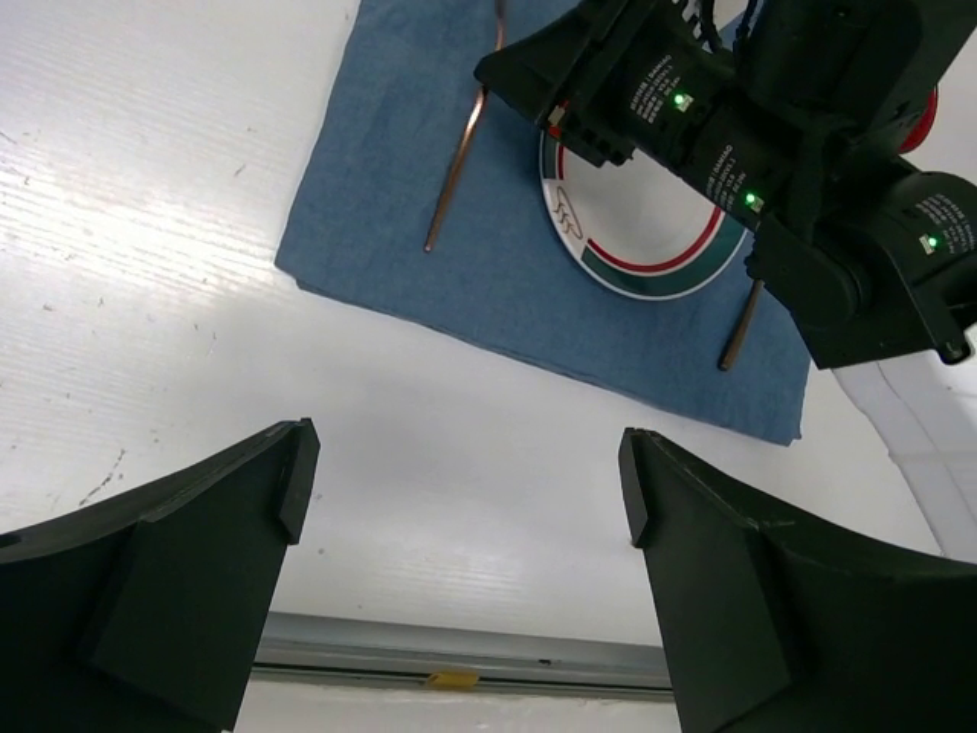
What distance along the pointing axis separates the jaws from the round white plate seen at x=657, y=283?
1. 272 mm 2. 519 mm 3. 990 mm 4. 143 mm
1.
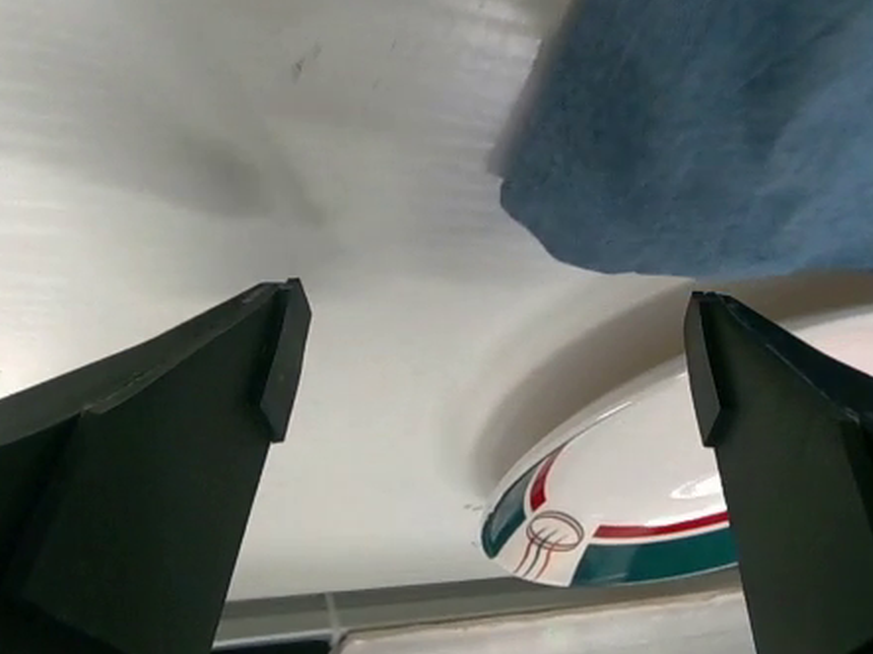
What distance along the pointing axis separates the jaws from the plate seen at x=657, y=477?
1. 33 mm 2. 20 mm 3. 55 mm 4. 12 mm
1.
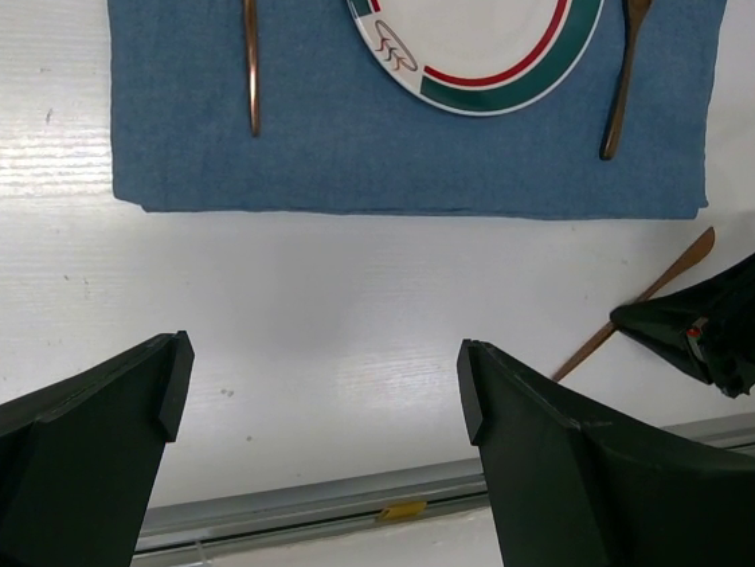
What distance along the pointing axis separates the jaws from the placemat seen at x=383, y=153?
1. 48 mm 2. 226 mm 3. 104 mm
2.
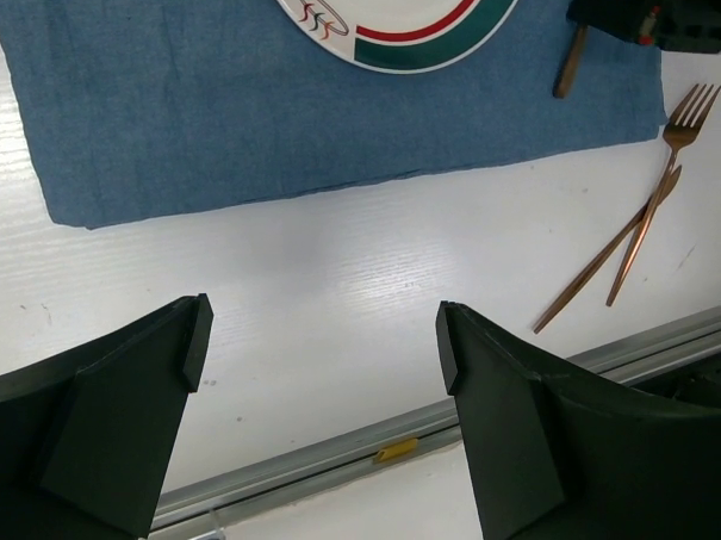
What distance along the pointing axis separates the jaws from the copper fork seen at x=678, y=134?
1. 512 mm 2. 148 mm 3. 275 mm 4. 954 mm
3.
